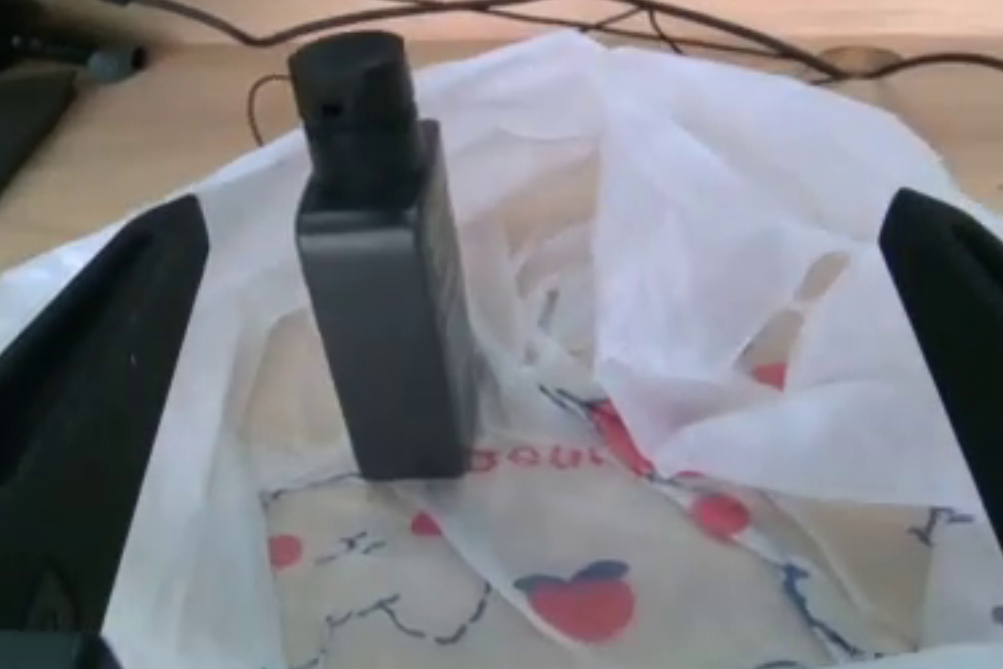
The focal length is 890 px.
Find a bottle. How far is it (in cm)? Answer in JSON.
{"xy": [383, 271], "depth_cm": 23.8}
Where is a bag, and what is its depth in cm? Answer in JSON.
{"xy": [707, 202], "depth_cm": 29.4}
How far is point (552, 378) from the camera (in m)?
0.312
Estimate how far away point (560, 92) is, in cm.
33.6
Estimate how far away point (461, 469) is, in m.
0.286
